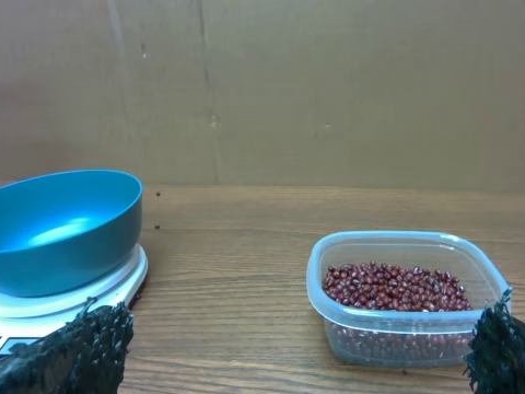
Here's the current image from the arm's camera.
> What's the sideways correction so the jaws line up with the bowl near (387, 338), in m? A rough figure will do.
0.06 m right.
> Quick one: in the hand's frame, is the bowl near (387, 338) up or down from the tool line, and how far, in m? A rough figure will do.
0.13 m down.
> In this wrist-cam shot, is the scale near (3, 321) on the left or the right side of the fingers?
Left.
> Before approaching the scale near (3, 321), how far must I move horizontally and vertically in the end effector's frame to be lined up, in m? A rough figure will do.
0.26 m left, 0.16 m down.
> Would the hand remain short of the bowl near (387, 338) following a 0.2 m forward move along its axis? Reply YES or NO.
NO.
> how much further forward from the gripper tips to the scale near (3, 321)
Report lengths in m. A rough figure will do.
0.16 m.
